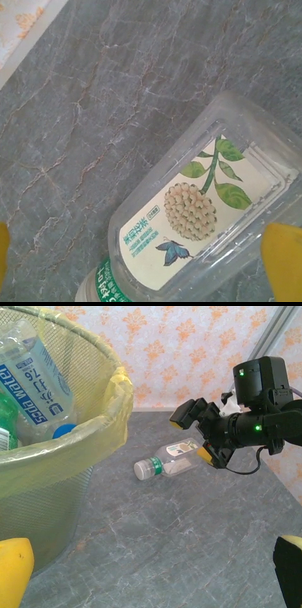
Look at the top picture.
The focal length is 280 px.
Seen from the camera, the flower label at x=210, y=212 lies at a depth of 105 millimetres.
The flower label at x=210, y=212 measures 29 millimetres across.
